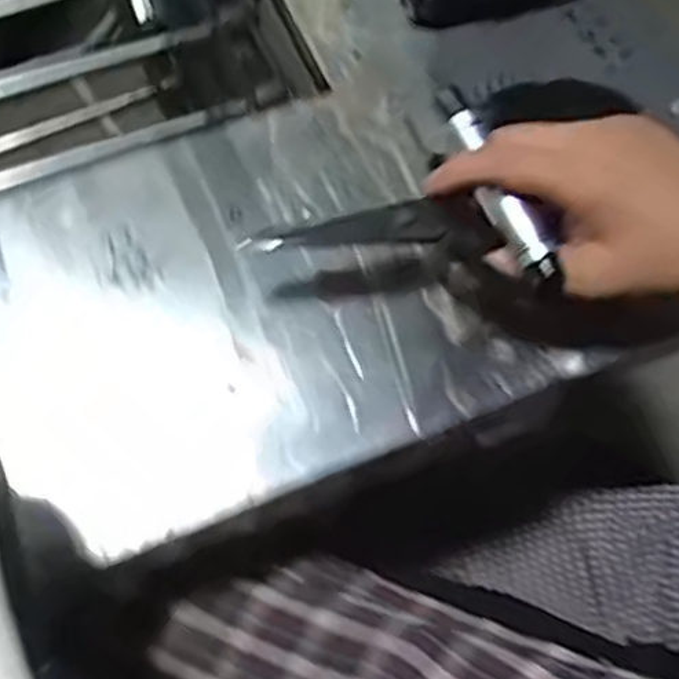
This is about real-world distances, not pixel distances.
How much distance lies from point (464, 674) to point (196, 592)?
0.513 feet

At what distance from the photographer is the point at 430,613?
0.523 metres

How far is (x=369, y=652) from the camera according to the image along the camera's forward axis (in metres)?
0.498

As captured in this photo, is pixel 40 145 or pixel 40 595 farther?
pixel 40 145

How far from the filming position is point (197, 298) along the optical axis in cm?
45.4

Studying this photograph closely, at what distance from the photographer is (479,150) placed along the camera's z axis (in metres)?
0.429

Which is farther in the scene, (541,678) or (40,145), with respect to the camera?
(40,145)

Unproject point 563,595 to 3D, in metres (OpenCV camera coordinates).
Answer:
(0.161, 0.187, 0.668)

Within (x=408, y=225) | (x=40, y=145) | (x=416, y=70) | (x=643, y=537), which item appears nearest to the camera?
(x=408, y=225)

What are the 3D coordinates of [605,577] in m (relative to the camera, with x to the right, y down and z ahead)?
(0.187, 0.171, 0.659)

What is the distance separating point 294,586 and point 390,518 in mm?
196

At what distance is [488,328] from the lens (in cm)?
47.7

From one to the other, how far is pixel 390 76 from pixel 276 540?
0.291 meters

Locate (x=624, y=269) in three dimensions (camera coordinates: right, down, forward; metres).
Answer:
(0.128, -0.032, 0.423)

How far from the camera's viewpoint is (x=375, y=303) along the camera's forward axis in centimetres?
47.0

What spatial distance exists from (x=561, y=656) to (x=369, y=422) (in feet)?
0.584

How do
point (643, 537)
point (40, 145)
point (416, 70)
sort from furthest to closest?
point (40, 145)
point (643, 537)
point (416, 70)

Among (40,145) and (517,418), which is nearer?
(517,418)

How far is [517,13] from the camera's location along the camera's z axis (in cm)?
55.0

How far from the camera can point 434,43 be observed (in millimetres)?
536

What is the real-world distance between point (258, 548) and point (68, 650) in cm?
13.0

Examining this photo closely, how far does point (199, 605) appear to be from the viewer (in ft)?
1.660
